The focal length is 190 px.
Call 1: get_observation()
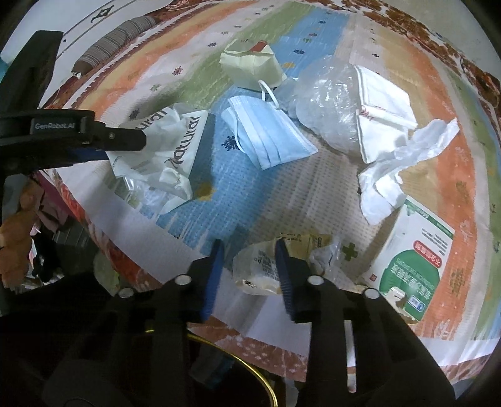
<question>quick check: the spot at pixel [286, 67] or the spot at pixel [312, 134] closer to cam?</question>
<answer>The spot at pixel [312, 134].</answer>
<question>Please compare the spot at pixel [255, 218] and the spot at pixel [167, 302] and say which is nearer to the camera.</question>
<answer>The spot at pixel [167, 302].</answer>
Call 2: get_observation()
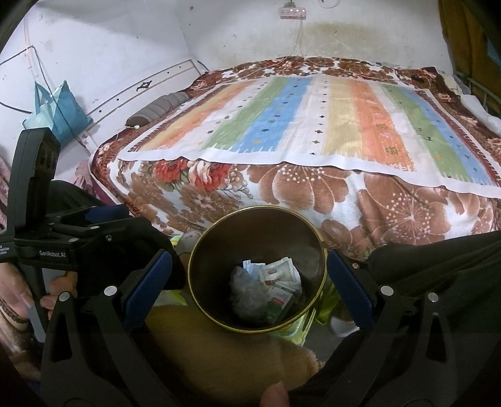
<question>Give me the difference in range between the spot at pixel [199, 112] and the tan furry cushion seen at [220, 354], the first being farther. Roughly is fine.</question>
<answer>547 millimeters.</answer>
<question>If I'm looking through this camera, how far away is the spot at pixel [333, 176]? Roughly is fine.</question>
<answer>329 millimeters.</answer>
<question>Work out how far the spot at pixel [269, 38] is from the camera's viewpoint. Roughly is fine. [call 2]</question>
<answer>1060 millimeters.</answer>
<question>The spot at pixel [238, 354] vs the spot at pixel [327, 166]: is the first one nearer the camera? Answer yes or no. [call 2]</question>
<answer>Yes.</answer>
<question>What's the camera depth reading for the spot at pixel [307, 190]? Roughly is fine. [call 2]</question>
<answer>345 millimeters.</answer>
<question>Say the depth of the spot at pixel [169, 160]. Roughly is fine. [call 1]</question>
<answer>153 millimeters.</answer>
